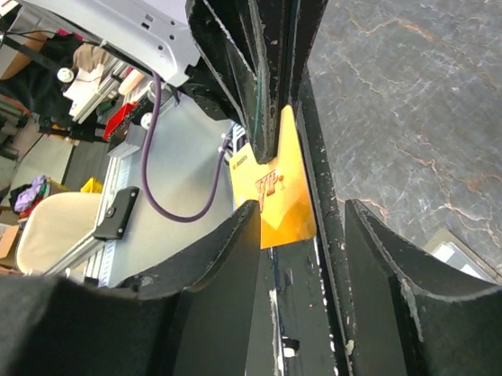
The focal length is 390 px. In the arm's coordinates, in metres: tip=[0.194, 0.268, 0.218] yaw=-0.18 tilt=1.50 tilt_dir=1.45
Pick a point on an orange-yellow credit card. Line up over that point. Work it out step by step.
Orange-yellow credit card: at (272, 183)
Spot straight below the gripper: (303, 206)
Error right in the image ≈ -0.020 m
Error up in the image ≈ 0.020 m
Image right, in the arm's axes = (cos(yaw), sin(yaw)) = (cos(-0.18), sin(-0.18)) = (0.984, -0.179)
Image up, in the arm's axes = (-sin(yaw), cos(yaw)) = (0.179, 0.984)
Move = error right · image right + error up · image up = -0.020 · (0.984, -0.179) + 0.020 · (0.179, 0.984) = (-0.016, 0.023) m
New position = tip + move = (0.194, 0.268) + (-0.016, 0.023) = (0.178, 0.291) m
Distance to move = √((-0.016)² + 0.023²) = 0.028 m
Already lined up (within 0.02 m)? 0.028 ≥ 0.02, so no
